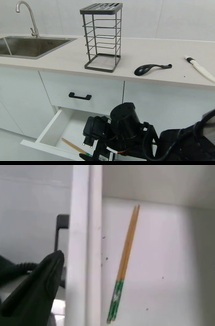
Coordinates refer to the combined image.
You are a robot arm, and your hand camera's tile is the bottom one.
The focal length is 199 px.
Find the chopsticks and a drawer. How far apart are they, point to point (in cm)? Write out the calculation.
Chopsticks: at (123, 265), depth: about 36.3 cm
Drawer: at (85, 244), depth: about 19.5 cm
Offset in the image plane: about 4.2 cm
Depth offset = 36.3 - 19.5 = 16.8 cm
Distance = sqrt(offset in the image plane^2 + depth offset^2) = sqrt(4.2^2 + 16.8^2) = 17.3 cm
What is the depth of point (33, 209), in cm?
74.6
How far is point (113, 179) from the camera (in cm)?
34.7
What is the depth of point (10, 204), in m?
0.73
